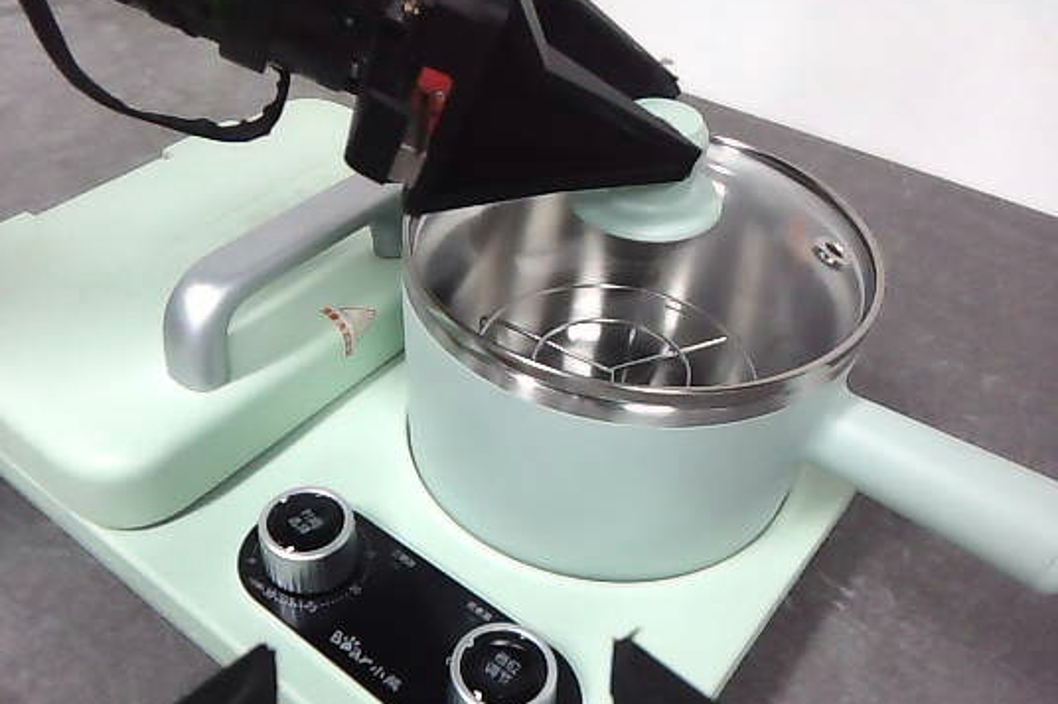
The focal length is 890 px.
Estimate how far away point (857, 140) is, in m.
0.635
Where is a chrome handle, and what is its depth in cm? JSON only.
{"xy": [218, 284], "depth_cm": 31.1}
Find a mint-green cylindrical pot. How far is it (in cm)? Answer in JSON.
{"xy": [620, 401], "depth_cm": 25.2}
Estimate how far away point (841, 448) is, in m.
0.281
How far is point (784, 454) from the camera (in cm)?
28.1
